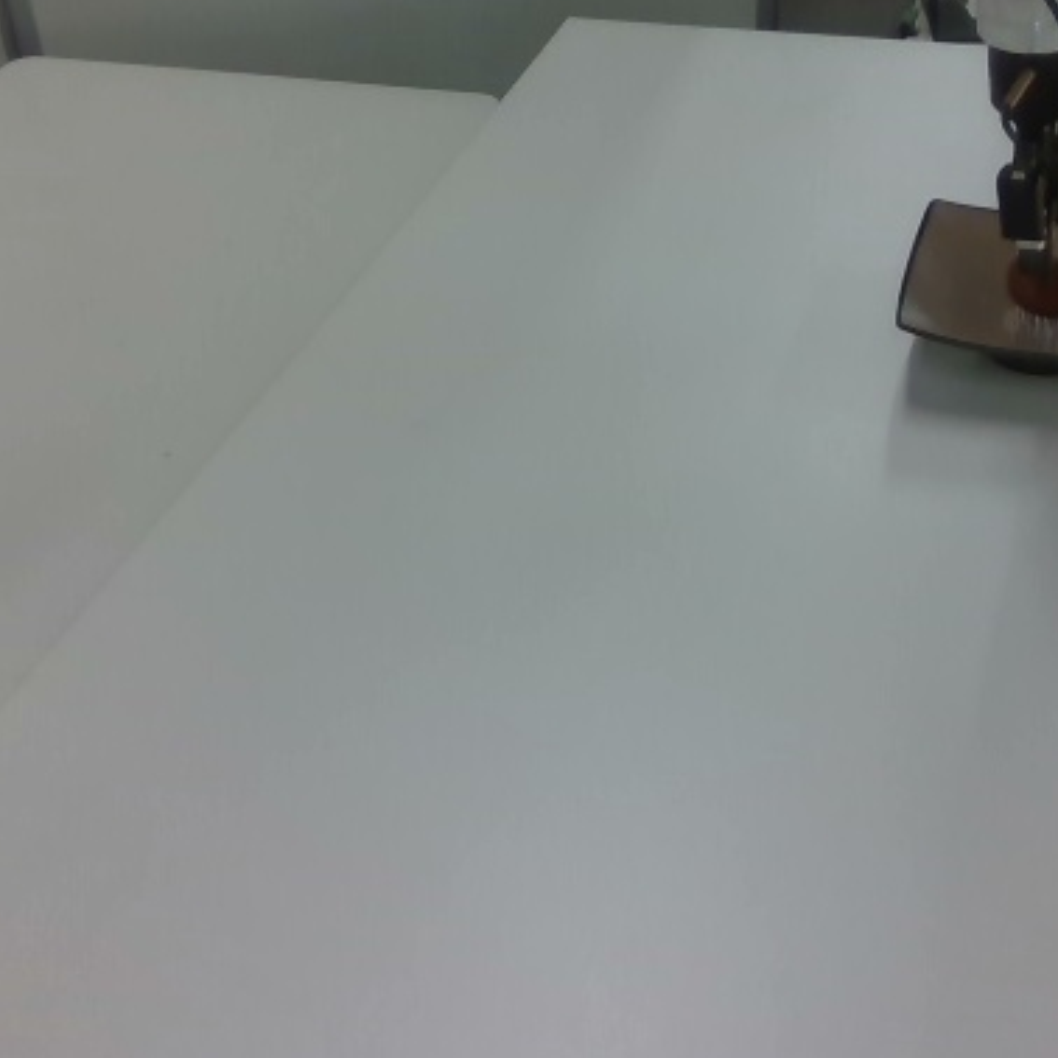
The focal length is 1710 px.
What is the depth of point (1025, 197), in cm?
114.6
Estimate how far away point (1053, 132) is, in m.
1.15
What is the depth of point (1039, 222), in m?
1.16
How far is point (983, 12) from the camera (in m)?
1.11
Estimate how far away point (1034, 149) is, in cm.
115.3
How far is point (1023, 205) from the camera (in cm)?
115.6
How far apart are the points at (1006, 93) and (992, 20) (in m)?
0.06
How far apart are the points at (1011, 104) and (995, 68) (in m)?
0.03
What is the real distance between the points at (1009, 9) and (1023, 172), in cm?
11.2
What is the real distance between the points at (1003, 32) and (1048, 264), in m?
0.19
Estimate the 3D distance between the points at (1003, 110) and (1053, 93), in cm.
3.8
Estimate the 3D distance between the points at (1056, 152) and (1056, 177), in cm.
1.7
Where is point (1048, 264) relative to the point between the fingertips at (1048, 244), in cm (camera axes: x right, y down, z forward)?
-1.0, 1.8, -3.0
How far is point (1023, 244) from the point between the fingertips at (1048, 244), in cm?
5.0
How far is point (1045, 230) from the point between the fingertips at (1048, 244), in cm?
7.3
